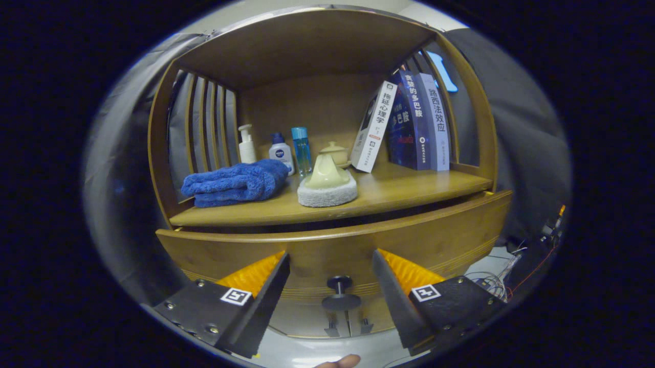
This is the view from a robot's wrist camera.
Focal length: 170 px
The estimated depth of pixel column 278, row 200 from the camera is 228 mm.
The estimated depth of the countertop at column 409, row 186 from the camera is 217 mm.
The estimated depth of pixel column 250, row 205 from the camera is 215 mm.
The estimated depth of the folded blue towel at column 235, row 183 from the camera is 210 mm.
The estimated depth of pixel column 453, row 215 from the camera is 131 mm.
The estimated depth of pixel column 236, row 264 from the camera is 141 mm.
